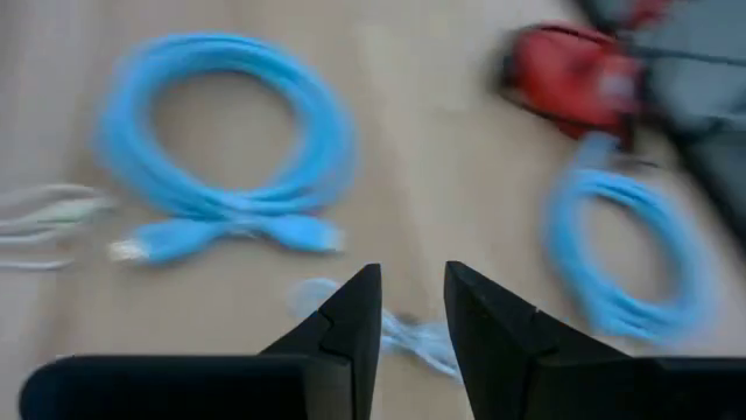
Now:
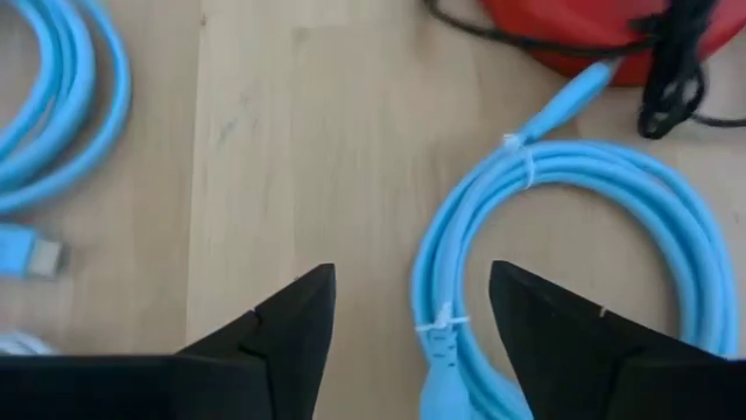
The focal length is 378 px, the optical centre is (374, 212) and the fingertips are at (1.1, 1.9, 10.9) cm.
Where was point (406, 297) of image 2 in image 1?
[545, 258]
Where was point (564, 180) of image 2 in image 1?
[605, 193]
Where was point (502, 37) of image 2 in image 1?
[547, 116]
